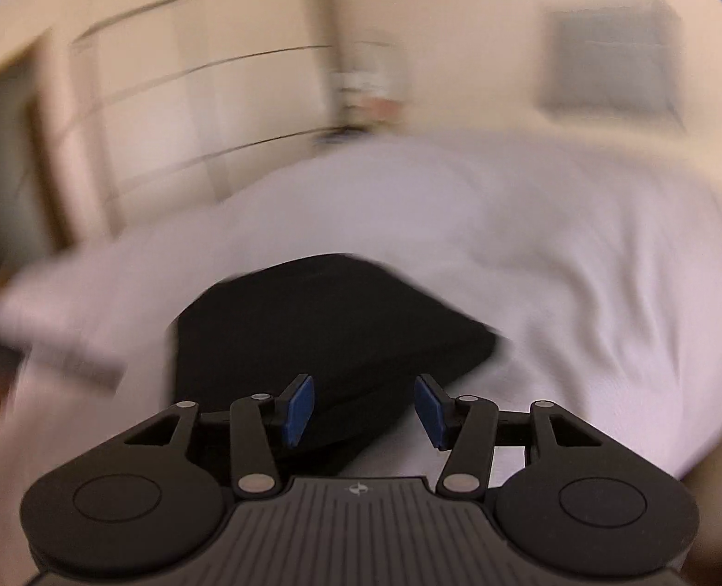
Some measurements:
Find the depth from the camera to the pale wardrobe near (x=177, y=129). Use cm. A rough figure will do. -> 190 cm
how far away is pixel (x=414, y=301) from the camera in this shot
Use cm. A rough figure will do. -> 24 cm
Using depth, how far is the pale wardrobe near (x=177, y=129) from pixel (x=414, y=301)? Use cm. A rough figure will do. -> 237 cm
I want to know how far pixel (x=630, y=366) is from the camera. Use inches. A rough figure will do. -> 8 in
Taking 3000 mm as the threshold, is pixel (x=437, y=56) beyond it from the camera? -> No
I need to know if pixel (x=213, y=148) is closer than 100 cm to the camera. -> No
